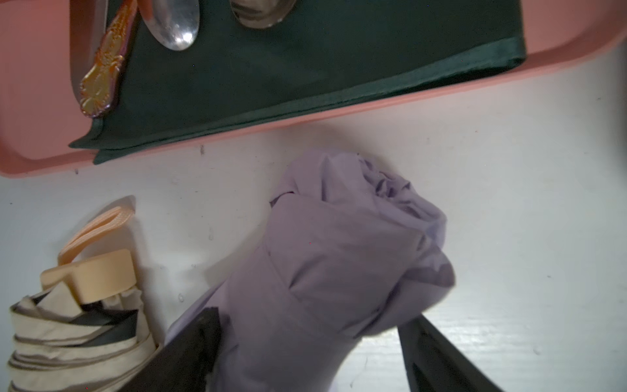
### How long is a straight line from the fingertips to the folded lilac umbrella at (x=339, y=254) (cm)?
4.0 cm.

